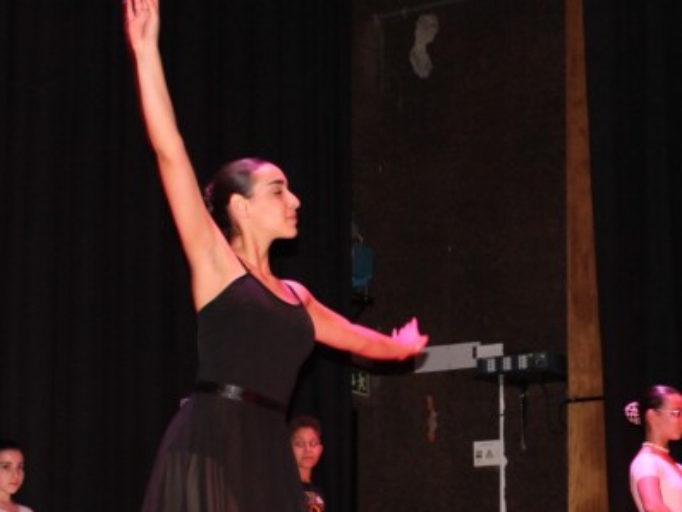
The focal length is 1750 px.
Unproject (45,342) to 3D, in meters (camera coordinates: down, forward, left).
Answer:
(0.42, 8.51, 1.41)

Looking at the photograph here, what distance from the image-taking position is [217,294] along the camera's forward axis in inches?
154

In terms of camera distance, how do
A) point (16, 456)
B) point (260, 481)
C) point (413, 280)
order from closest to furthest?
point (260, 481), point (16, 456), point (413, 280)

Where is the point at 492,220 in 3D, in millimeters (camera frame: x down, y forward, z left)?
(-227, 11274, -971)

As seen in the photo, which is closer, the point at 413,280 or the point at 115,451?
the point at 115,451

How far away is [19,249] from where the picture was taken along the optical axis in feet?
27.8

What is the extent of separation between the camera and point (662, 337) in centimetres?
971

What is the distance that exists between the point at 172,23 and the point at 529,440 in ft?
11.2

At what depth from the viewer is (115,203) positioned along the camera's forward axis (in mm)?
9012

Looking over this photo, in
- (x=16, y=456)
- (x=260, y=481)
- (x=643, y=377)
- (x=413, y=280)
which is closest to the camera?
(x=260, y=481)

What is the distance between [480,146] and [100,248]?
3.37 metres

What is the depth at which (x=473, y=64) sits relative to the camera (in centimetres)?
1159

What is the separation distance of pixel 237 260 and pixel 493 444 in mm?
7173

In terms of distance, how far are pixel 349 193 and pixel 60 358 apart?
2441mm

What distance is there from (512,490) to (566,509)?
15.4 inches

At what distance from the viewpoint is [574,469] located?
414 inches

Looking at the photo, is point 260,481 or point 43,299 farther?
point 43,299

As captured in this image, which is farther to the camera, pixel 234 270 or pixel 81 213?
pixel 81 213

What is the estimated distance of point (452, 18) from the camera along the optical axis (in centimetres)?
1175

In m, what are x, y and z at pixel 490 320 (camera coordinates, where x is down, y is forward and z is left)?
(0.41, 11.14, -0.95)

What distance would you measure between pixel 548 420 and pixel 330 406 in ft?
5.10

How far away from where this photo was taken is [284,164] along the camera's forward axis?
10006mm

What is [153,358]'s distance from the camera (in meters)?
9.07
